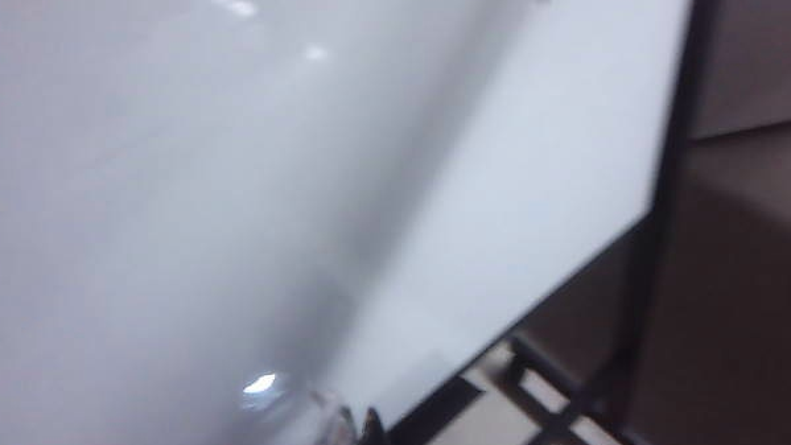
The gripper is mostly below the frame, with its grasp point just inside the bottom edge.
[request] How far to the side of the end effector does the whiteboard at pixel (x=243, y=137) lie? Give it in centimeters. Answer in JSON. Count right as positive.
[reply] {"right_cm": -8.2}
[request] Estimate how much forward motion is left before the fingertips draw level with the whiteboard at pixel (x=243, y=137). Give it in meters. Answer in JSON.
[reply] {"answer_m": 0.225}
